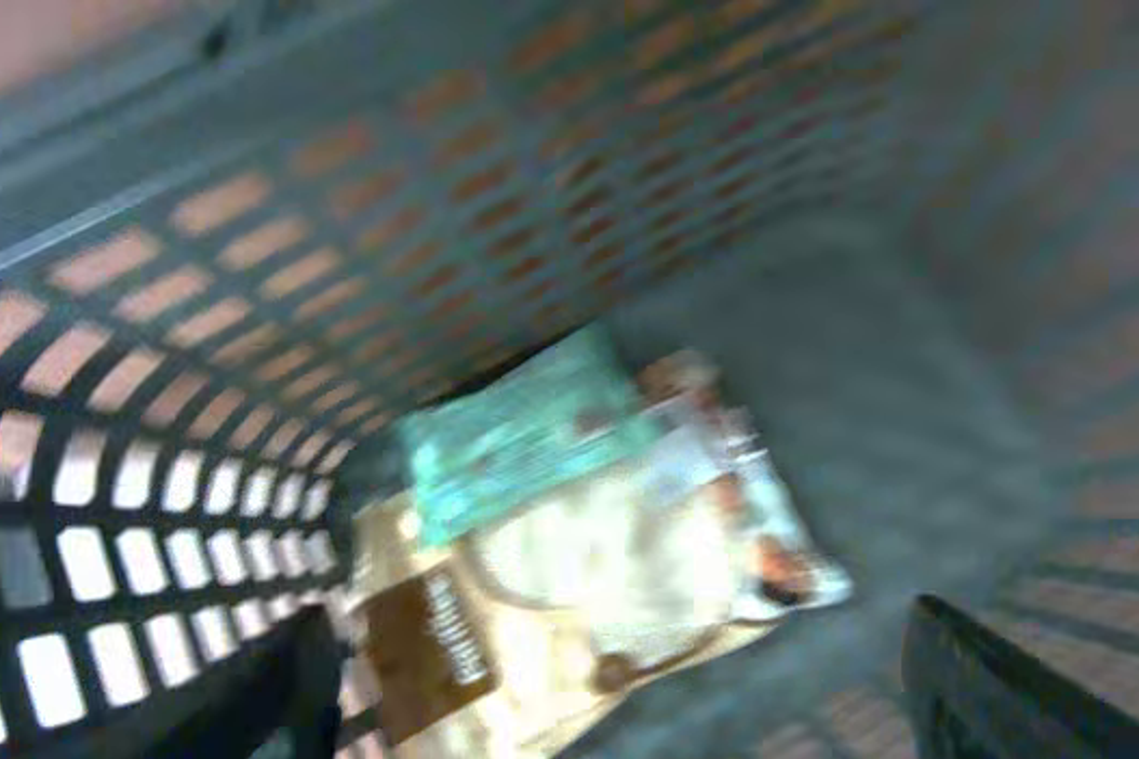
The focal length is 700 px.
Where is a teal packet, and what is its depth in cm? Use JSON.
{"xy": [550, 424], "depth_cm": 34.9}
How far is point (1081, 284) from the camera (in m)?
0.30
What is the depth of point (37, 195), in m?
0.17
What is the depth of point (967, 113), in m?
0.31
